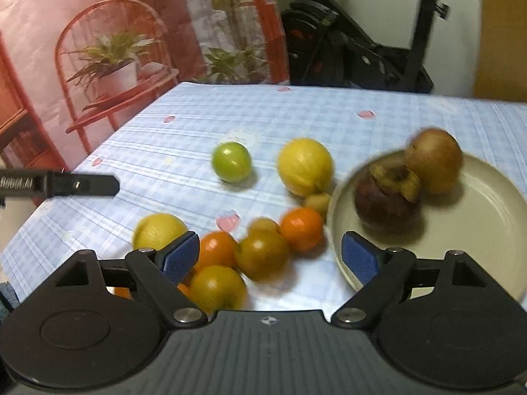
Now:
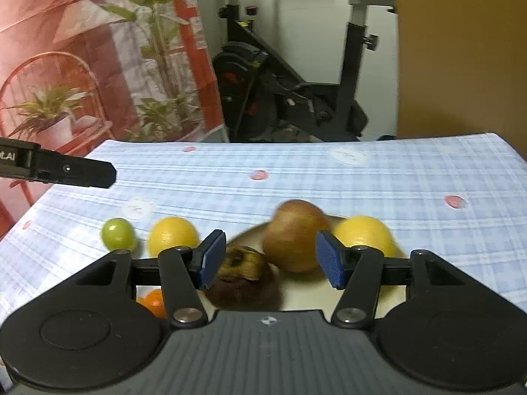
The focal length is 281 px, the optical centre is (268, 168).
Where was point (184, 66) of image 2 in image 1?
[253, 19]
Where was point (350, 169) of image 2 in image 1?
[449, 117]
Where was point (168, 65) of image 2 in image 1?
[237, 17]
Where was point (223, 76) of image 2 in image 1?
[290, 32]
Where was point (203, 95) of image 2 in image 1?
[271, 49]
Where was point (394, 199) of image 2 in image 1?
[491, 145]
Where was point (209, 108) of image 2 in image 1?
[276, 63]
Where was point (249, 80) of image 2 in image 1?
[318, 38]
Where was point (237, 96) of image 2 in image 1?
[303, 53]
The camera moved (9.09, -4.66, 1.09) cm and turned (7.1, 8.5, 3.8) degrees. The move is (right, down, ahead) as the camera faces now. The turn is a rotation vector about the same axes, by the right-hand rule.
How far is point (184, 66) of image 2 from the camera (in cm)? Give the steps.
Match in image 1: (253, 19)
Lens distortion: too large to triangulate
Estimated depth ≈ 105.5 cm
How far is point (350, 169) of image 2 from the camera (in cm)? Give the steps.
Match in image 1: (449, 117)
Lens distortion: too large to triangulate
Estimated depth ≈ 37.0 cm
